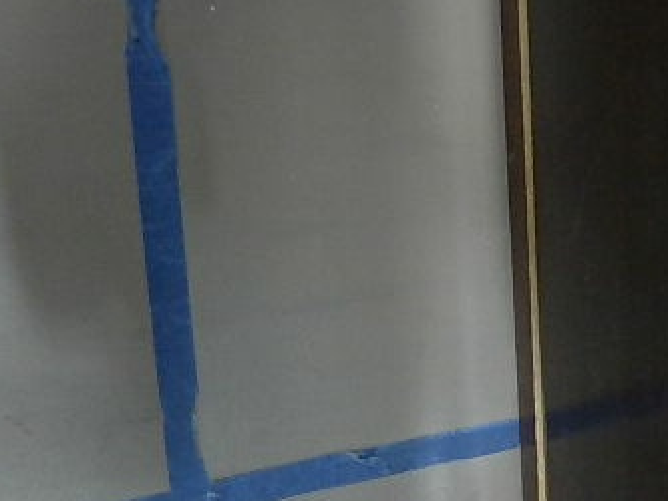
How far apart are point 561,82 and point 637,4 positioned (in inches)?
1.48

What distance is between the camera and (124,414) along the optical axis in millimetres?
251

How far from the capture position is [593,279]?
0.225 metres

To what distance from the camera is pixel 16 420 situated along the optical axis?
24.4 centimetres

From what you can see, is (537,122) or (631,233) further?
(537,122)

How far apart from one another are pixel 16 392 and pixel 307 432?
0.077 meters

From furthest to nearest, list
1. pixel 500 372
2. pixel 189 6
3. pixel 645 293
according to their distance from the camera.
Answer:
1. pixel 500 372
2. pixel 189 6
3. pixel 645 293

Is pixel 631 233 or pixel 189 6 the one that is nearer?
pixel 631 233

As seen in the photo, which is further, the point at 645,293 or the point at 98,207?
the point at 98,207

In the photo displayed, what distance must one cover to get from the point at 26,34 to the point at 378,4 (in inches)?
3.47

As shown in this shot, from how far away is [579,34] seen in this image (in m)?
0.214

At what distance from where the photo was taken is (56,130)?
0.762 feet

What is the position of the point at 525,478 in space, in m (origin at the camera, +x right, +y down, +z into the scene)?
(0.060, 0.071, 0.285)

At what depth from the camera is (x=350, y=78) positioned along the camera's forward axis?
24.8cm

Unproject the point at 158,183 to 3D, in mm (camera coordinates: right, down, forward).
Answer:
(-45, -17, 241)

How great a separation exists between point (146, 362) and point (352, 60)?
0.318ft

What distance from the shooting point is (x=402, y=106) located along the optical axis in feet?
0.831

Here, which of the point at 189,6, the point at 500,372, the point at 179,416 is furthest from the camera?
the point at 500,372

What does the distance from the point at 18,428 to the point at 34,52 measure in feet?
0.310

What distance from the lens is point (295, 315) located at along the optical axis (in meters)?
0.258

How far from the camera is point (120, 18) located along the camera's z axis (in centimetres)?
23.0

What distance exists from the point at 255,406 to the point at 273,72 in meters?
0.092

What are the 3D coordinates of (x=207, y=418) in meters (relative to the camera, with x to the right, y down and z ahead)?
(-0.034, 0.046, 0.257)
